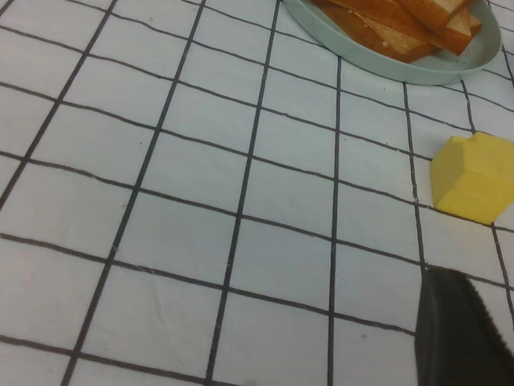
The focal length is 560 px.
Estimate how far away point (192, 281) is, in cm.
21.8
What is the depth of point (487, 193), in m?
0.290
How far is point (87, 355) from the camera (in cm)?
18.5
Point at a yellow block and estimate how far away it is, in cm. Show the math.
Position in the image: (476, 177)
Endpoints: (464, 217), (490, 134)
Size in pixels = √((490 − 464)² + (217 − 134)²) = 87 px
Actual size ≈ 4.7 cm
Depth = focal length × actual size ÷ size in pixels = 560 × 4.7 ÷ 87 = 30.3 cm
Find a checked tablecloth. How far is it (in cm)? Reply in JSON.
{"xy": [141, 158], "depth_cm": 25.0}
